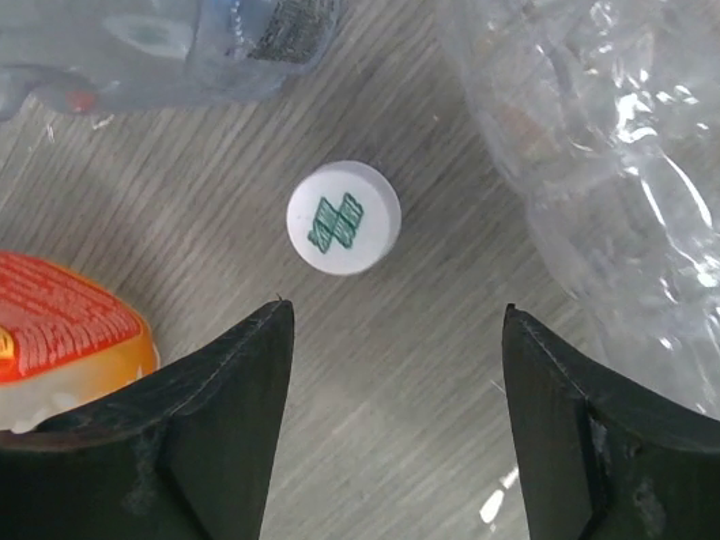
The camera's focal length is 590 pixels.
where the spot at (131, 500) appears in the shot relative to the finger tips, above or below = below
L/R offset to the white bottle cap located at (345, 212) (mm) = 13 left
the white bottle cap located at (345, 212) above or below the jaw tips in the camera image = above
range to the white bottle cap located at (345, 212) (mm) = 156
